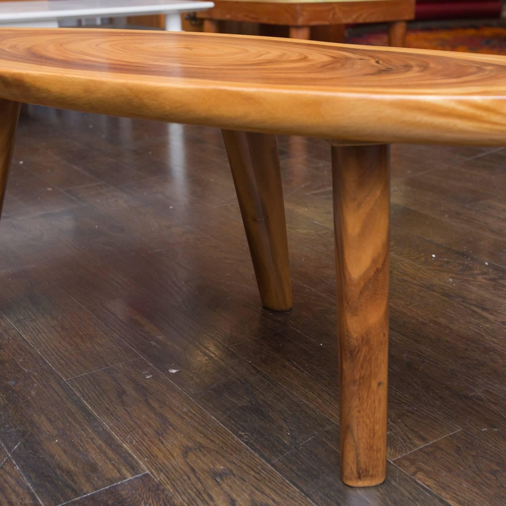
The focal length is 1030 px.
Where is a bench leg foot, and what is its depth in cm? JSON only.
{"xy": [362, 306], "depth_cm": 106.4}
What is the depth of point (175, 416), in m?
1.271
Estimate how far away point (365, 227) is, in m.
1.035
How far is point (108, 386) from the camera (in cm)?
134.3
